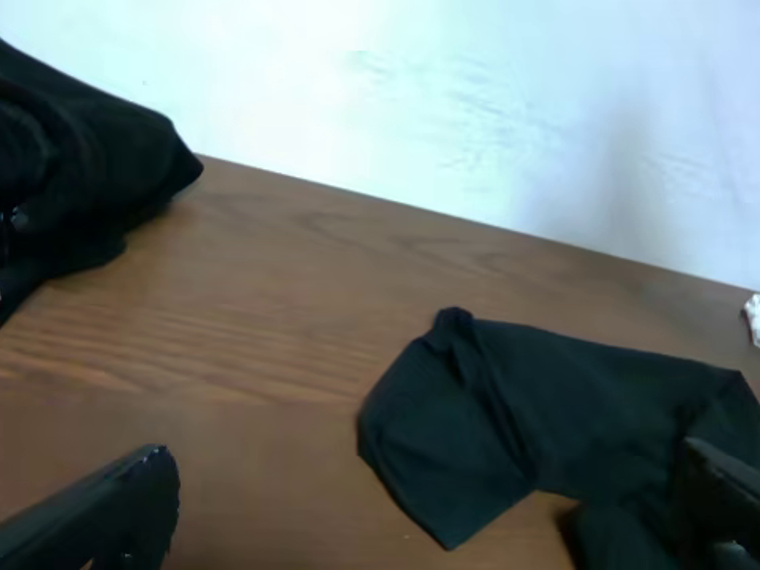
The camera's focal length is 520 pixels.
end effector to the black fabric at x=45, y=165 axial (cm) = 24
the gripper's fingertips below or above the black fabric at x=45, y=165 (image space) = below
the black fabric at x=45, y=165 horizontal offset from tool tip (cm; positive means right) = -23
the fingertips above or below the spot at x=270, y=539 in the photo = above
